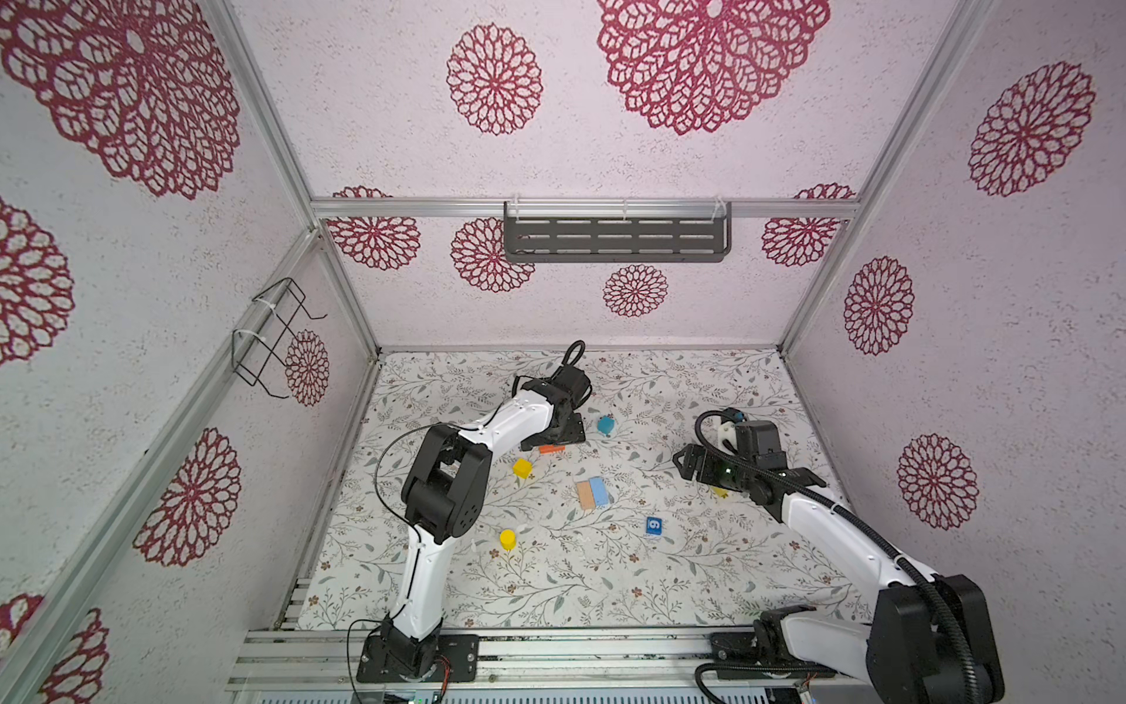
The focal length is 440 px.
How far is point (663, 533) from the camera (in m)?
0.900
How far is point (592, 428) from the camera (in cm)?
107.0
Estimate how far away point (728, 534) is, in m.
0.901
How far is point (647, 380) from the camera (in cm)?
117.1
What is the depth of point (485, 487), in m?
0.577
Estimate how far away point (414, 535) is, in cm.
57.3
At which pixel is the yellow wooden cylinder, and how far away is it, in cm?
(507, 539), 86.8 cm
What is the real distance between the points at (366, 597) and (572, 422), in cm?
51.6
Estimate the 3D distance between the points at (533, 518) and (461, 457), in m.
0.387
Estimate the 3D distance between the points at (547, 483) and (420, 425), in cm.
35.7
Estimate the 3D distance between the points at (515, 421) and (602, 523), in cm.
39.6
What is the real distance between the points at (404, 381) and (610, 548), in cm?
68.3
